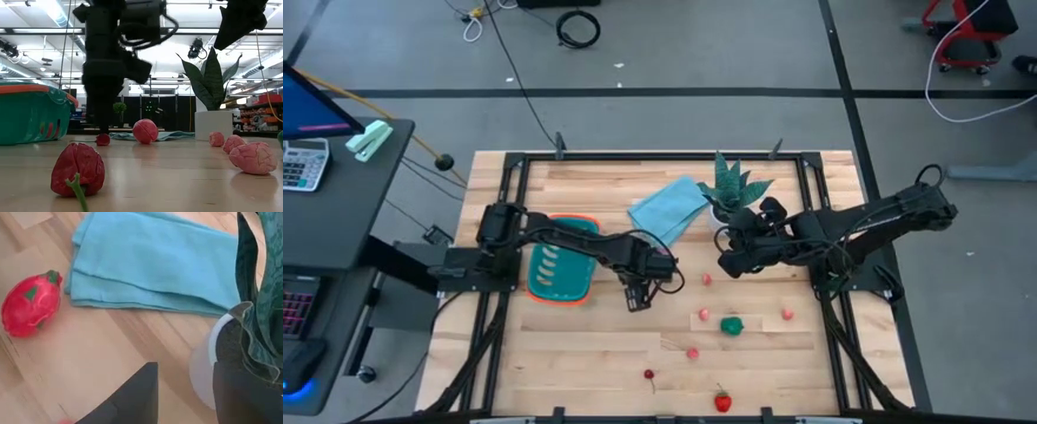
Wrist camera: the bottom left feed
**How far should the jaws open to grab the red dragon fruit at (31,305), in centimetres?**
4.7 centimetres

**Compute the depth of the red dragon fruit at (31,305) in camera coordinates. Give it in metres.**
0.279 metres

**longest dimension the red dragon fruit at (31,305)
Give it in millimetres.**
76 millimetres

